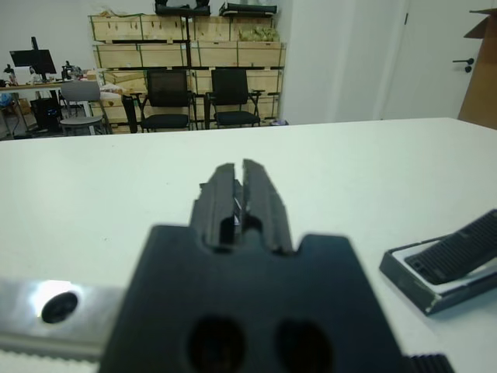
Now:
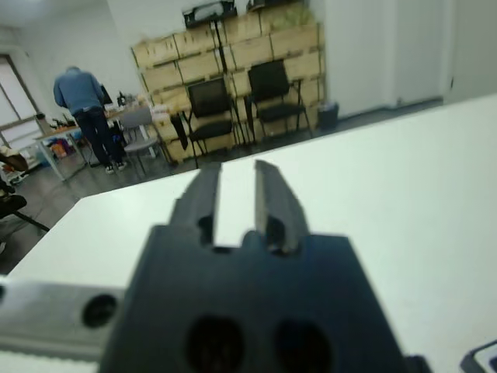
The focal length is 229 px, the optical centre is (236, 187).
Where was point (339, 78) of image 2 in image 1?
[293, 98]
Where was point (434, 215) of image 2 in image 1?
[363, 178]
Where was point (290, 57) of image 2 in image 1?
[252, 68]
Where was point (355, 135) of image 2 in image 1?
[304, 125]
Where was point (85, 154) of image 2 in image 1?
[9, 124]
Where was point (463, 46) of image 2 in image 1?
[396, 90]
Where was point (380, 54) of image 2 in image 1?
[329, 85]
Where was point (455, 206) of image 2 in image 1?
[380, 174]
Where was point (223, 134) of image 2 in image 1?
[177, 127]
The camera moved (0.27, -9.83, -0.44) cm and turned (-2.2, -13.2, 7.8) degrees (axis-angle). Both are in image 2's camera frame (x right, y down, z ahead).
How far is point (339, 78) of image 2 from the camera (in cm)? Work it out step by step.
In image 1: (293, 98)
Lens distortion: small
With the camera's turn undone = (293, 98) rotated by (2.2, 13.2, -7.8) degrees = (340, 68)
Shift in y = 68 - 78 = -10 px
Pixels from centre = 68 - 187 = -119 px
Depth = (focal length · move down - pixels from centre · move ahead) / shift = (229 · (-9.83) - (-119) · (-0.44)) / (-10) = (-2251.07 - 52.36) / (-10) = -2303.43 / (-10) = 230.3 cm
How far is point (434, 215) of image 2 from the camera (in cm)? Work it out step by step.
In image 1: (363, 178)
Lens distortion: small
With the camera's turn undone = (363, 178) rotated by (2.2, 13.2, -7.8) degrees = (441, 142)
Shift in y = 142 - 215 = -73 px
Pixels from centre = 142 - 187 = -45 px
Depth = (focal length · move down - pixels from centre · move ahead) / shift = (229 · (-9.83) - (-45) · (-0.44)) / (-73) = (-2251.07 - 19.8) / (-73) = -2270.87 / (-73) = 31.1 cm
